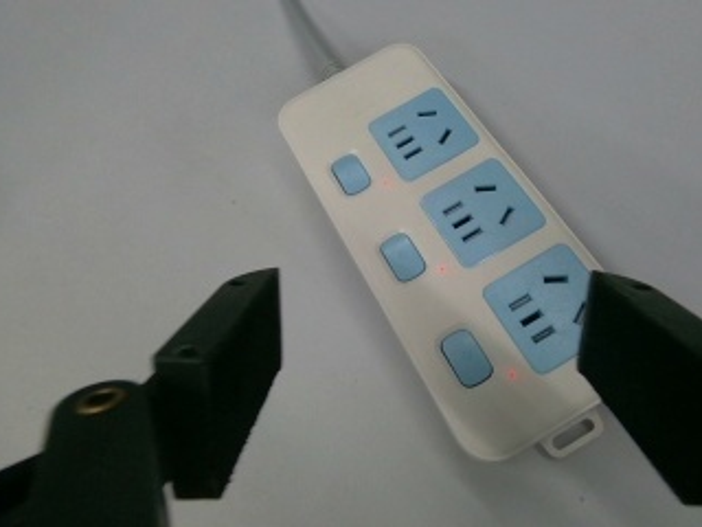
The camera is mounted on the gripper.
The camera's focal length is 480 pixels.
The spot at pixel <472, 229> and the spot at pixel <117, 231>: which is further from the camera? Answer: The spot at pixel <117, 231>
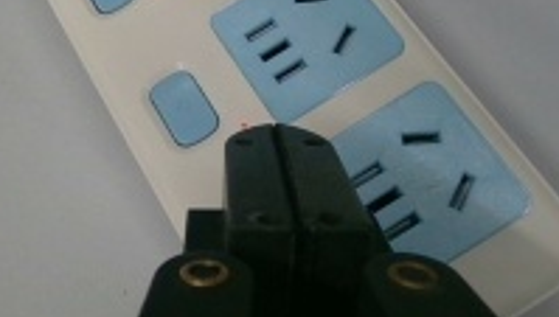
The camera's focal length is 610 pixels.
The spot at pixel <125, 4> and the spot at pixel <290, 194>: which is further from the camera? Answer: The spot at pixel <125, 4>
